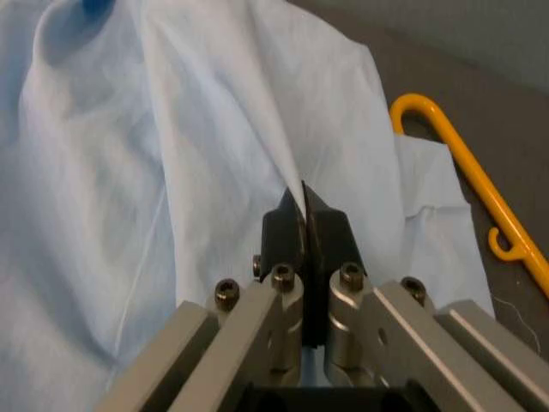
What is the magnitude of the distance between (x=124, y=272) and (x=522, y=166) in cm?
29.0

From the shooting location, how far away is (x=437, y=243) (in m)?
0.173

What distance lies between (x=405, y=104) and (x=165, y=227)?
0.192 meters

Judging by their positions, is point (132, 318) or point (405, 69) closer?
point (132, 318)

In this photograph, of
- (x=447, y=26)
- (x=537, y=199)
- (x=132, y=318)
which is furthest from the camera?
(x=447, y=26)

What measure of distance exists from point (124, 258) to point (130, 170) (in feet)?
0.138

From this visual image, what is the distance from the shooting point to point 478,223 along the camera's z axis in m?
0.197

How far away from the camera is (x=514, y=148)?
22.1 cm

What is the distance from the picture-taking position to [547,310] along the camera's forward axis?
178mm

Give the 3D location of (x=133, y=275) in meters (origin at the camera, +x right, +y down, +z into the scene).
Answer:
(-0.079, 0.028, 0.157)

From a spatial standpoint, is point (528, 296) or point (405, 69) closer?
point (528, 296)

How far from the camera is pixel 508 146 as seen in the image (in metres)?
0.221

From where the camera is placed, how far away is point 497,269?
0.186 metres

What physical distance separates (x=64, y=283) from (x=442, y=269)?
0.220m

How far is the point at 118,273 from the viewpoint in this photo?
0.158 m

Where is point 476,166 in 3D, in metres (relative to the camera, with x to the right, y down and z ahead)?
(0.150, -0.023, 0.202)

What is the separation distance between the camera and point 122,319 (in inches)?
5.79

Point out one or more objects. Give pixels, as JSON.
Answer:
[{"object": "cloth", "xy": [283, 130]}, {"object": "yellow hanger hook", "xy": [479, 180]}]
